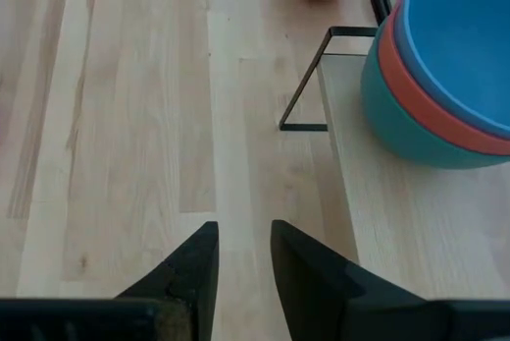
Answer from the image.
How far off is the teal bowl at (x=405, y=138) from the hand's fingertips? In cm, please. Leave out the unit. -> 18.9
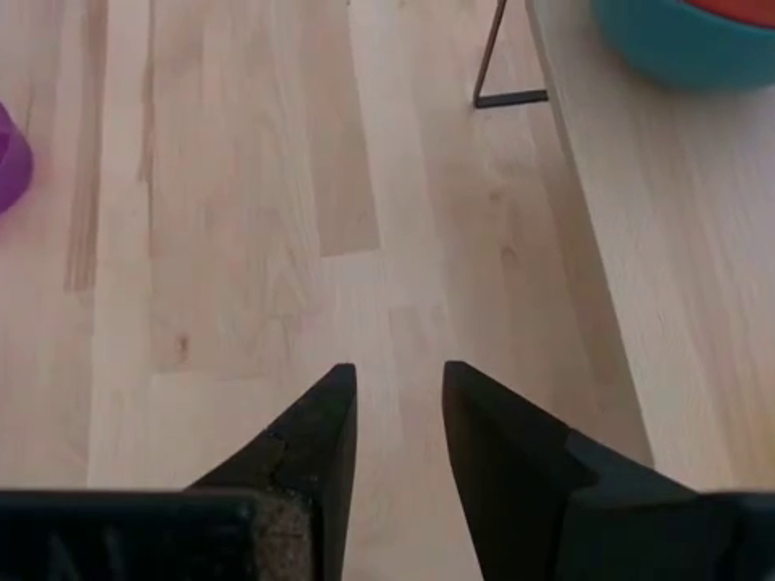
How far off is the teal bowl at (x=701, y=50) from the hand's fingertips? In cm, please. Leave out the unit. -> 21.2
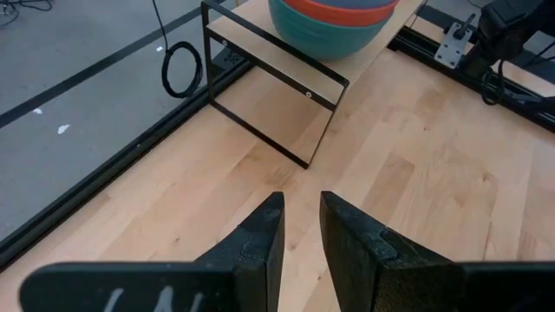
How far off is the orange bowl at (x=340, y=16) from the hand's fingertips? In cm, please. Leave out the unit. -> 23.2
